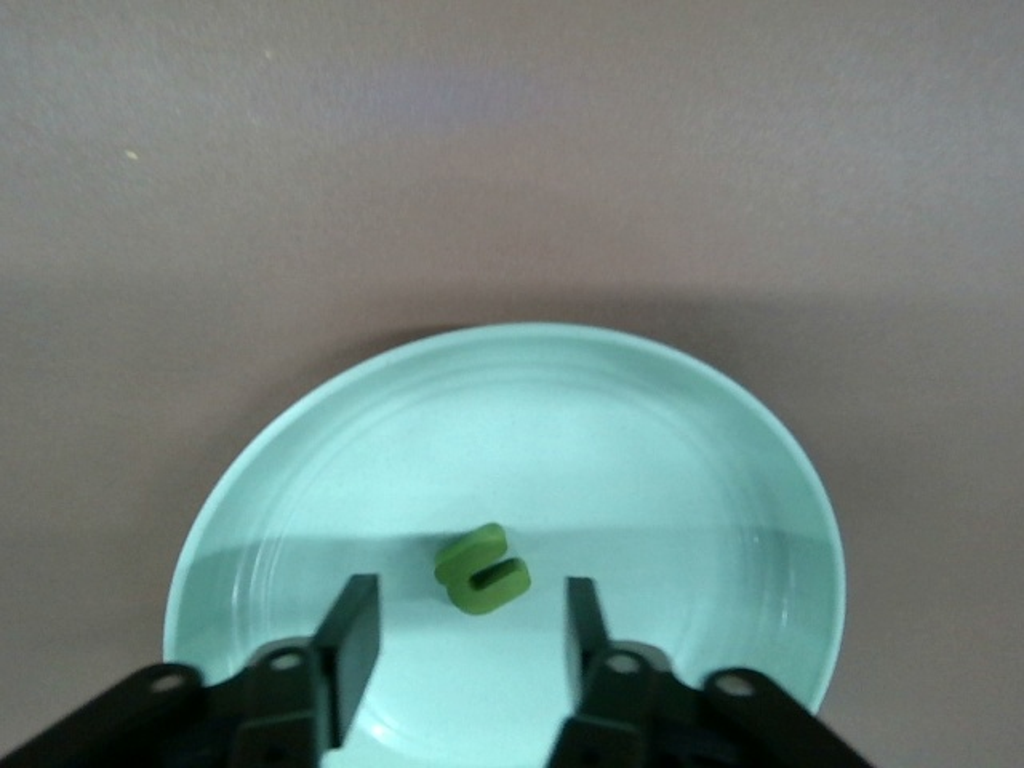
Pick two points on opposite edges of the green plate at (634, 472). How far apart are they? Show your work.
True size ≈ 18.1 cm
Edge pixels: (186, 545), (839, 545)
Size in pixels = 839 − 186 = 653 px
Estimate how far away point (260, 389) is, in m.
0.177
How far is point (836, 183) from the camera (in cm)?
18.2
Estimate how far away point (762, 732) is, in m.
0.096
